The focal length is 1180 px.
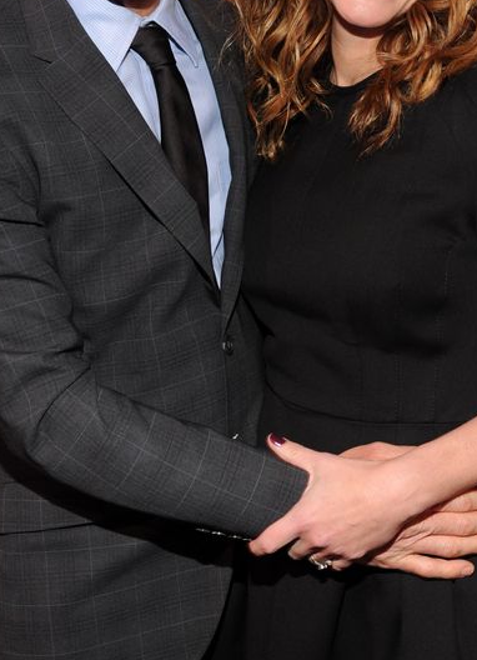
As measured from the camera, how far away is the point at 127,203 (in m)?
1.48

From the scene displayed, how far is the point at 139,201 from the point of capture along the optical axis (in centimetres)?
149

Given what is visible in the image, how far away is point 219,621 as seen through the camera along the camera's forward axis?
172cm

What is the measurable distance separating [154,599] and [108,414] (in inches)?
12.7

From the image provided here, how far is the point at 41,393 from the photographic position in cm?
146

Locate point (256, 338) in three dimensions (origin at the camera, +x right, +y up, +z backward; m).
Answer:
(0.03, -0.01, -1.70)

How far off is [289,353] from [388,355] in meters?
0.15

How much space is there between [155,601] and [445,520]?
420 millimetres

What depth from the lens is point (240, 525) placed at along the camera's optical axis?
59.0 inches

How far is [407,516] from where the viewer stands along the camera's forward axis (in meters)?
1.49

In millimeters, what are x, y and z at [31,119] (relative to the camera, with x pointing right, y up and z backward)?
(-252, 257, -1434)

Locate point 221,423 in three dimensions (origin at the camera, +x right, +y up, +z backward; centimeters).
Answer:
(-2, -13, -165)

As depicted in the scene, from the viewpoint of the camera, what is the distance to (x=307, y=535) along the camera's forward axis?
4.92ft

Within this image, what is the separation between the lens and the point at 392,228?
150 centimetres

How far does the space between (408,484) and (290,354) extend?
26 centimetres

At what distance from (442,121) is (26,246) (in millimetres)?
549

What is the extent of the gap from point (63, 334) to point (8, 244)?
131 mm

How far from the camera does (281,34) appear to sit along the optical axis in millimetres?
1755
